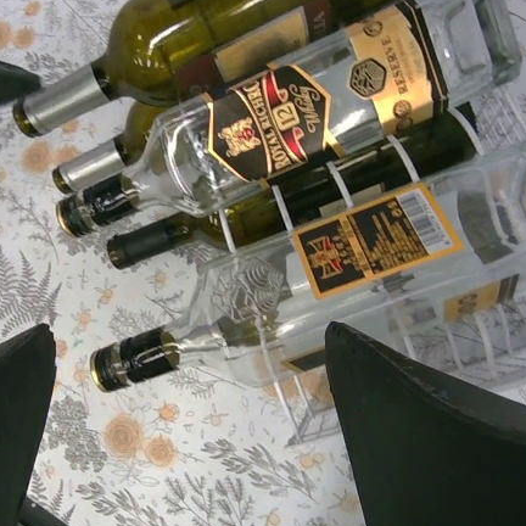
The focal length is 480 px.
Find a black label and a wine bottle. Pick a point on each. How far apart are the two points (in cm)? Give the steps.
Black label: at (268, 123), depth ≈ 26.4 cm
Wine bottle: at (190, 34), depth ≈ 28.9 cm
Gap in the image plane ≈ 7.6 cm
Depth gap = 28.9 - 26.4 = 2.5 cm
Straight-line distance = √(gap in the image plane² + depth gap²) = √(7.6² + 2.5²) = 8.0 cm
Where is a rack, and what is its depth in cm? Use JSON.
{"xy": [503, 347], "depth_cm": 39.0}
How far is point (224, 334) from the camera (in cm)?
25.7
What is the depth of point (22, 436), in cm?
12.0
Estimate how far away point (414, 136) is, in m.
0.304
